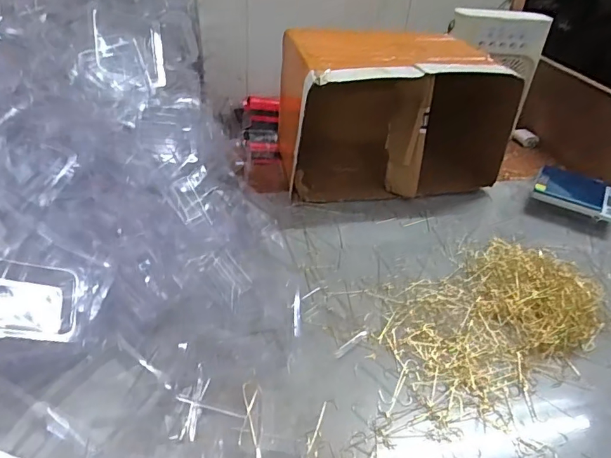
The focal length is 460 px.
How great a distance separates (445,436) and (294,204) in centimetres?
41.1

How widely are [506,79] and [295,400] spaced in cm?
58.8

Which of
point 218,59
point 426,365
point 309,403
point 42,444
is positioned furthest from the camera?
point 218,59

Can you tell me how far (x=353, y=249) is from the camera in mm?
651

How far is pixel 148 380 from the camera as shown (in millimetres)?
447

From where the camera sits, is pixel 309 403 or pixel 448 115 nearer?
pixel 309 403

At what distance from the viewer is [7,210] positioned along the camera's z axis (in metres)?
0.451

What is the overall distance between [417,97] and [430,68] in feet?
0.154

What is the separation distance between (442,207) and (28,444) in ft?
2.103

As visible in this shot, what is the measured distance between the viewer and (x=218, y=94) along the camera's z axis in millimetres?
943

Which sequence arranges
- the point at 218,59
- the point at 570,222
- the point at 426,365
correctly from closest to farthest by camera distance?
the point at 426,365 < the point at 570,222 < the point at 218,59

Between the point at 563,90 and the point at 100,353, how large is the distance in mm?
979

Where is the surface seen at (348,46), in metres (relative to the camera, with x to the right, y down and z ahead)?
(0.071, -0.297, 0.754)

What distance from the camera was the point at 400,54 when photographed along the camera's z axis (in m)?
0.747

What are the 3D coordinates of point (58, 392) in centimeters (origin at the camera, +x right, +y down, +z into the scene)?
(-21.9, 14.6, 41.3)

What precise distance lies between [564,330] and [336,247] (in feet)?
0.967

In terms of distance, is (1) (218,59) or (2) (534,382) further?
(1) (218,59)

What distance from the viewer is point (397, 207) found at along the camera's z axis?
30.13 inches

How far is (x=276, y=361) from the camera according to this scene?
476 millimetres

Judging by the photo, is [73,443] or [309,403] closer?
[73,443]

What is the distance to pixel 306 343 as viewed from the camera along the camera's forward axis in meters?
0.501

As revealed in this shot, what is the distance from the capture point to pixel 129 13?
694 mm

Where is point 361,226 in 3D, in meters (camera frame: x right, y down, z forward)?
(0.085, -0.003, 0.703)
